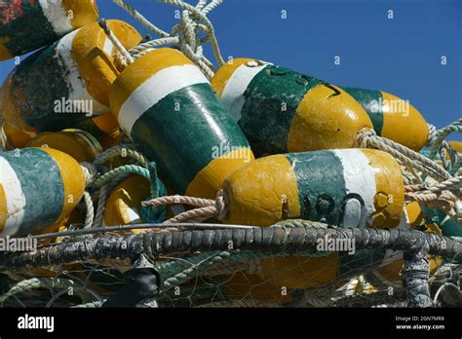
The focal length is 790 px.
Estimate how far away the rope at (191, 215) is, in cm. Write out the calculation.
Edges: (141, 205), (224, 197)
Actual size: about 31.7 cm
Size in the image = sqrt((224 - 141)^2 + (205 - 197)^2) = 83 px
Distance from the camera = focal length * actual size / size in the image = 790 * 31.7 / 83 = 301.7 cm
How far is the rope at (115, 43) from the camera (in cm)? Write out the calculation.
Edges: (99, 19), (131, 63)
Actual size: about 26.8 cm
Size in the image = sqrt((131 - 99)^2 + (63 - 19)^2) = 54 px
Distance from the camera = focal length * actual size / size in the image = 790 * 26.8 / 54 = 392.1 cm
